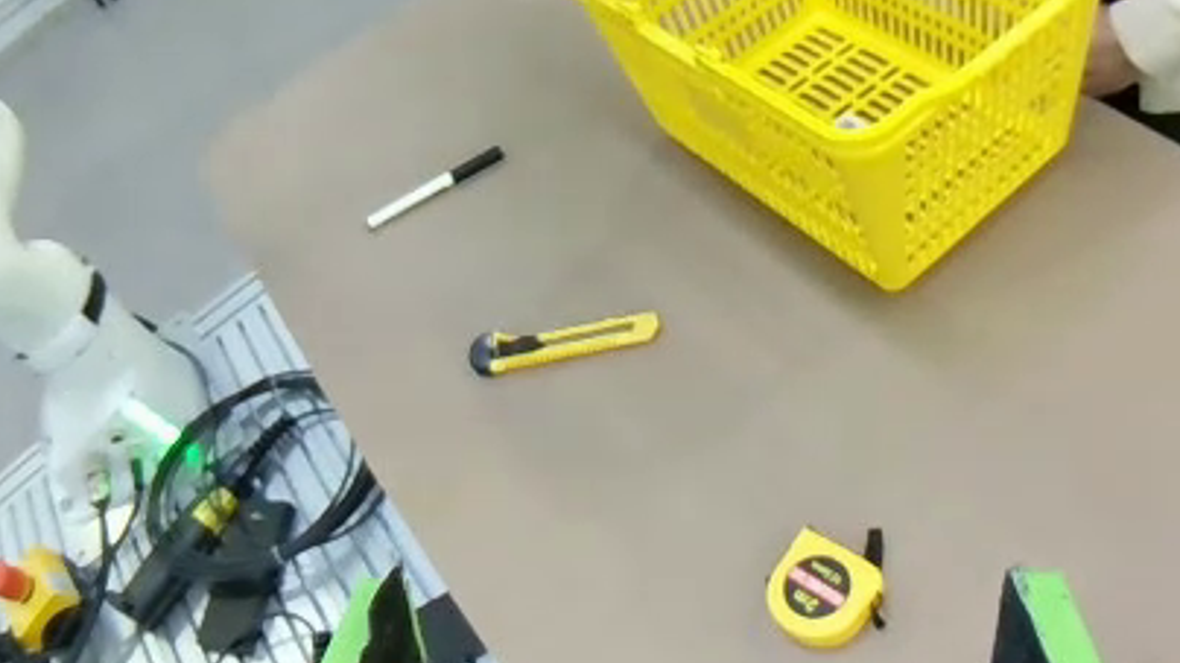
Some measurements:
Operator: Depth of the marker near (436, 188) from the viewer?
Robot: 910 mm
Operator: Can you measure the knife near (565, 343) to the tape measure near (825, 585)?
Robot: 275 mm
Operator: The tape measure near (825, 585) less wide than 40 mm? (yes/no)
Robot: No
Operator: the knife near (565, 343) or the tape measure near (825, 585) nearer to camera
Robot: The tape measure
